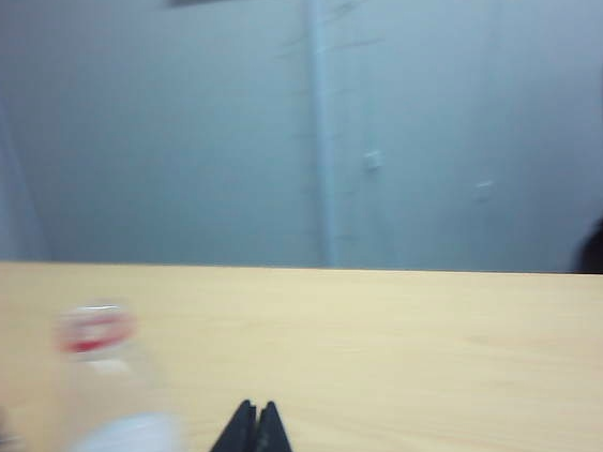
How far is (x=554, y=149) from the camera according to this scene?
1.68 meters

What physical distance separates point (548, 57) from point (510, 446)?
1535 mm

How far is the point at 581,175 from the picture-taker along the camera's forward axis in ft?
5.49

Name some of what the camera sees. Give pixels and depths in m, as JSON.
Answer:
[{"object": "blurred bottle", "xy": [111, 401], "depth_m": 0.265}]

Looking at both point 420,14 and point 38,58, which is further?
point 38,58

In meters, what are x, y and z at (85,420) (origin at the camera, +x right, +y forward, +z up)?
(-0.117, 0.265, -0.105)

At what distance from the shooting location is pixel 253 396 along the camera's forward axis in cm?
53.0

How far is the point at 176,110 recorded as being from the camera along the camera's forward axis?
6.838 feet

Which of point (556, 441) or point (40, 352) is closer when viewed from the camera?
point (556, 441)

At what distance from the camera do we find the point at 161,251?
2.35 m

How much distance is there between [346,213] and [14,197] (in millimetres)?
1702

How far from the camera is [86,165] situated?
2314 mm

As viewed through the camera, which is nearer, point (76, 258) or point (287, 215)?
point (287, 215)

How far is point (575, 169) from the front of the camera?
5.489ft

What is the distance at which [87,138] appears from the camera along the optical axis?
7.423 ft

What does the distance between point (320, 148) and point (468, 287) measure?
131.7cm

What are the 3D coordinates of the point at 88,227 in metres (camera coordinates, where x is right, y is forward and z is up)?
(-1.058, 2.439, -0.008)

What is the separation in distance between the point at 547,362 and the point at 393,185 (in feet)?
4.62
